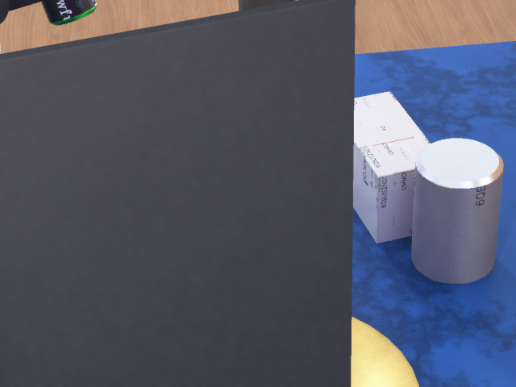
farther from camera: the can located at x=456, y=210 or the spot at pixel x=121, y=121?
The can located at x=456, y=210
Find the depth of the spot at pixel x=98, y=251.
71.8 cm
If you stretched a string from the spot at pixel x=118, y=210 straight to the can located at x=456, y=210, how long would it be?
46.7 cm
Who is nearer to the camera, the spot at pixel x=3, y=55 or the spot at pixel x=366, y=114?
The spot at pixel x=3, y=55
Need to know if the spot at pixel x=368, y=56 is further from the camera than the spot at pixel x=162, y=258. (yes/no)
Yes
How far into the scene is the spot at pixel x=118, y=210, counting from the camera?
70.8 cm
